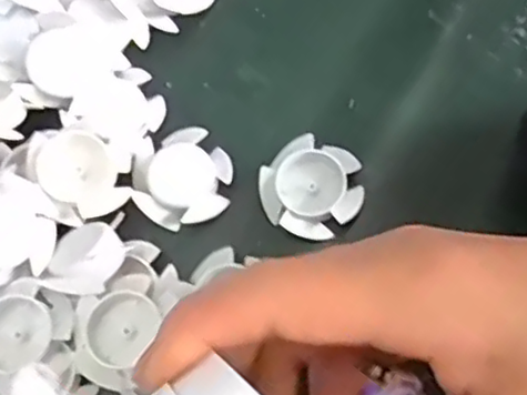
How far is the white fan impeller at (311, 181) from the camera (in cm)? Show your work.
Opposite edges: (309, 133), (309, 242)
True size ≈ 4.4 cm
Size in the image = 242 − 133 = 109 px
Focal length ≈ 720 px
Depth = focal length × true size ÷ size in the image = 720 × 4.4 ÷ 109 = 29.1 cm
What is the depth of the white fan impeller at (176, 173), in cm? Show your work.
Opposite edges: (178, 130), (178, 230)
True size ≈ 4.2 cm
Size in the image = 230 − 130 = 100 px
Depth = focal length × true size ÷ size in the image = 720 × 4.2 ÷ 100 = 30.2 cm
